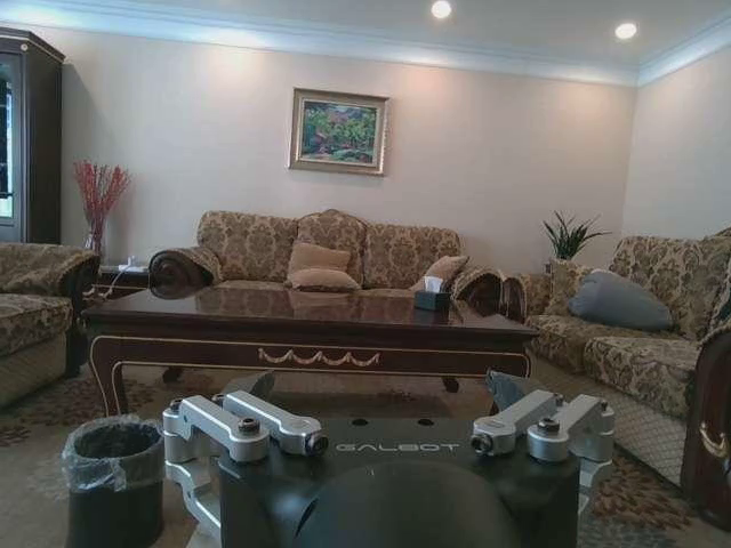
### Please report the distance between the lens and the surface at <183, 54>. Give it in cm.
That's 352.6 centimetres.

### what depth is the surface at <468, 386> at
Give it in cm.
I'd say 252.5 centimetres.

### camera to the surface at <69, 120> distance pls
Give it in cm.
Roughly 349.0 centimetres from the viewpoint.

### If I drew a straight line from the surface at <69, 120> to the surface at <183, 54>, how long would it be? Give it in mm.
Around 1038 millimetres, point to point.

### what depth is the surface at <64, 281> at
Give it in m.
Close to 2.141 metres.

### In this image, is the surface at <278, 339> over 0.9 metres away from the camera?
yes

